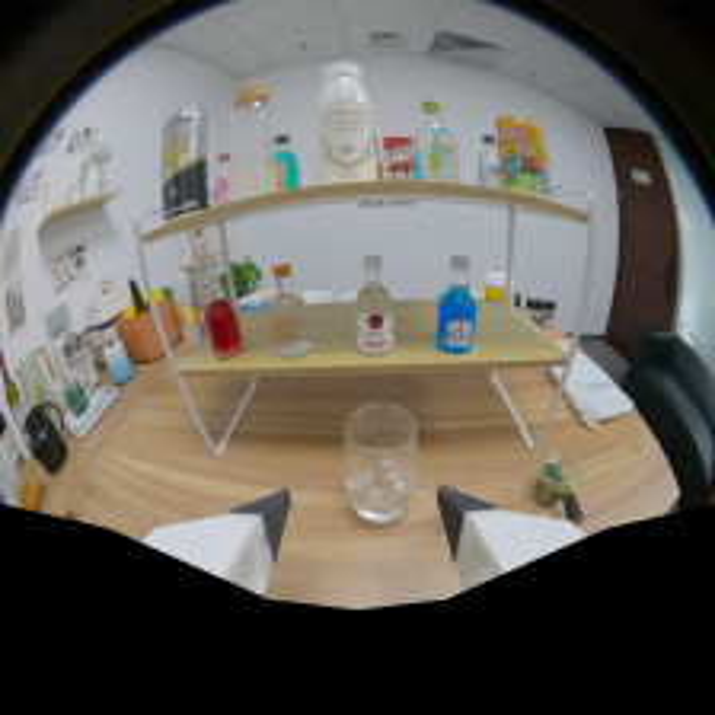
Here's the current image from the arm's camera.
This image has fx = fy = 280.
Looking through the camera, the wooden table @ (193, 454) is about 37 cm away.
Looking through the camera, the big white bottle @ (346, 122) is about 17 cm away.
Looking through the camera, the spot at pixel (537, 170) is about 17 cm away.
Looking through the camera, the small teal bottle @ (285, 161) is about 28 cm away.
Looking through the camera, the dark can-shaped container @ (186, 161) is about 18 cm away.
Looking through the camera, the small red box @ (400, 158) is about 157 cm away.
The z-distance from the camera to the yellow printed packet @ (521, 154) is 17 cm.
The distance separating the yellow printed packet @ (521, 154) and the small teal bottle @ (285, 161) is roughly 28 cm.
